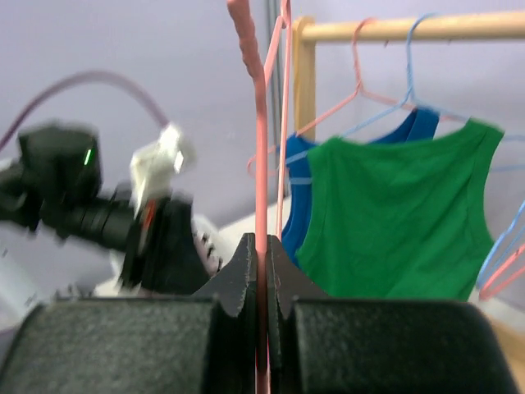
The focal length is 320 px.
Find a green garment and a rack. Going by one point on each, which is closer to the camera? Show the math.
Green garment: at (398, 230), depth ≈ 52.9 cm
Rack: at (490, 26), depth ≈ 35.8 cm
Depths: 35.8 < 52.9
Closer to the camera: rack
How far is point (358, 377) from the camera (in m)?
0.029
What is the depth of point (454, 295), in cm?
50.0
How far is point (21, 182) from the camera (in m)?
0.315
